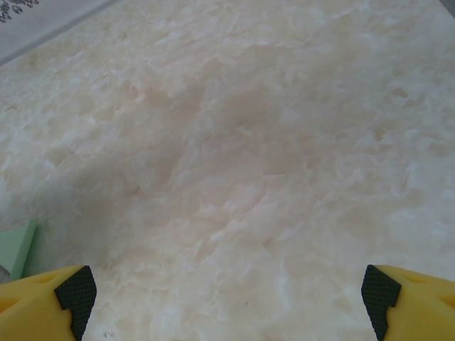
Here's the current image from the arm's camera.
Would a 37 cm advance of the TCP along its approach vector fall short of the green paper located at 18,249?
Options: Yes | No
No
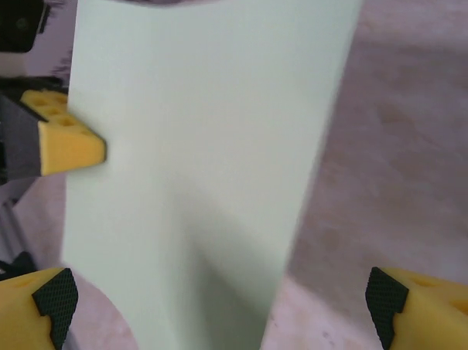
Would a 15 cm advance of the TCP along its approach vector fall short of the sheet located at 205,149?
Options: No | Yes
No
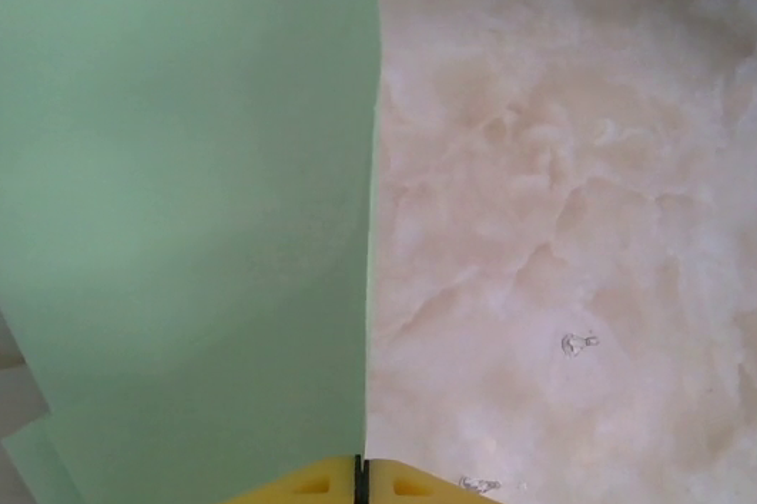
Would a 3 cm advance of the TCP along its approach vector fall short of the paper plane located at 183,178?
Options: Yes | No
Yes
